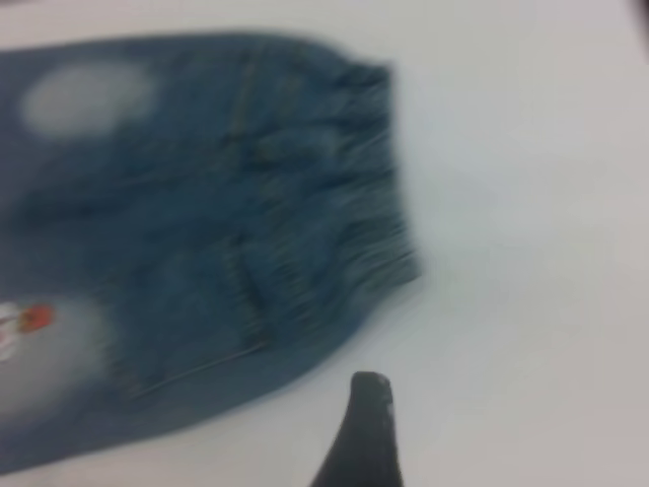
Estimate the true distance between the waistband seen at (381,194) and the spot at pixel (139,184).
22.3 centimeters

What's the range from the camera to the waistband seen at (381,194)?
51.2 centimeters

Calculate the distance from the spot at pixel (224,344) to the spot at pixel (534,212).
26.0 centimeters

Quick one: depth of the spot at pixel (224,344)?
48.6 centimeters

